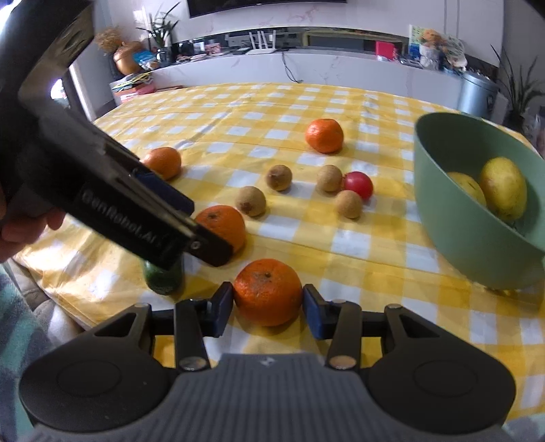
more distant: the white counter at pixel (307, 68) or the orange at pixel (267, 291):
The white counter
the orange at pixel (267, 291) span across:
37 mm
